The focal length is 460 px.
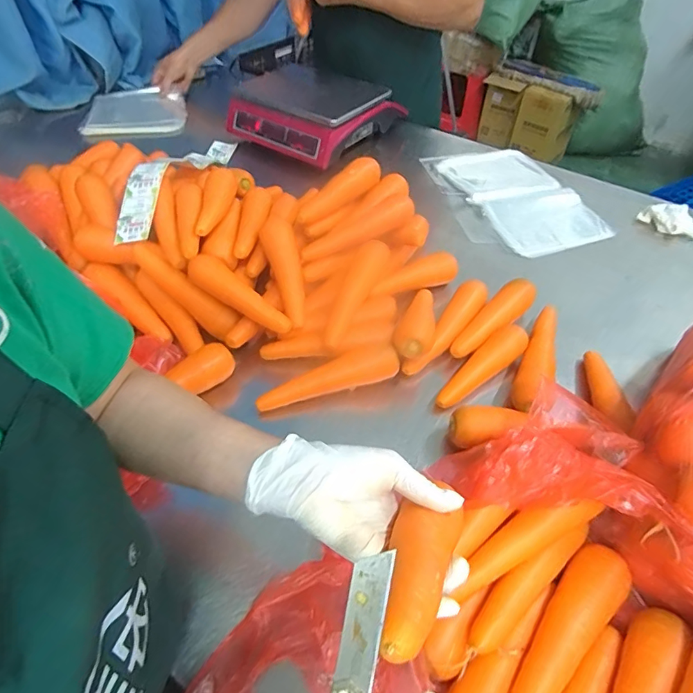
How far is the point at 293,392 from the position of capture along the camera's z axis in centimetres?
55.4

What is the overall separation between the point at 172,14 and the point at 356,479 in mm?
1427

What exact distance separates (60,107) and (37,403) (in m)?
1.192

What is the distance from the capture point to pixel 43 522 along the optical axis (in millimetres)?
222

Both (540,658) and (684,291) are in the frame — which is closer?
(540,658)

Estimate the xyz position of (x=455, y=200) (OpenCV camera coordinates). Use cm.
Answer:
(21.7, -29.1, 90.4)

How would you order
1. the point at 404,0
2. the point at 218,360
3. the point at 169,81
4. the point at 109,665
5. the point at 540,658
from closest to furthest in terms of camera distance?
the point at 109,665 → the point at 540,658 → the point at 218,360 → the point at 404,0 → the point at 169,81

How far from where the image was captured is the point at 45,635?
0.212 meters

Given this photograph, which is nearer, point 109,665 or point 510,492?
point 109,665

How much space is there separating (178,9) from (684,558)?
5.102 feet

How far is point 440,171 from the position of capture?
37.91 inches

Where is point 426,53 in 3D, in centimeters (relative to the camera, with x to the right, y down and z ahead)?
(18.9, -68.9, 106.5)

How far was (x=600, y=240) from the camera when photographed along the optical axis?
83.0cm

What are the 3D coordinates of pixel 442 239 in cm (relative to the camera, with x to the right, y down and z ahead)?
(17.0, -18.8, 80.5)

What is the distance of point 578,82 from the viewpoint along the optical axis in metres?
2.361

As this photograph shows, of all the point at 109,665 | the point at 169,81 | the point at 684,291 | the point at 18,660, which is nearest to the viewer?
the point at 18,660

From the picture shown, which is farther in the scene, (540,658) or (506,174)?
(506,174)

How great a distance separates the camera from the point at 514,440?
423 mm

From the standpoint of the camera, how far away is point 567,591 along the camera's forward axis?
1.327 feet

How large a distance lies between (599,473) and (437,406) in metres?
0.209

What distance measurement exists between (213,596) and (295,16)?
102.5cm

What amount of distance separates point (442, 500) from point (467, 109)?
2.713 m

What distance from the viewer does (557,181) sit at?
93.3 centimetres
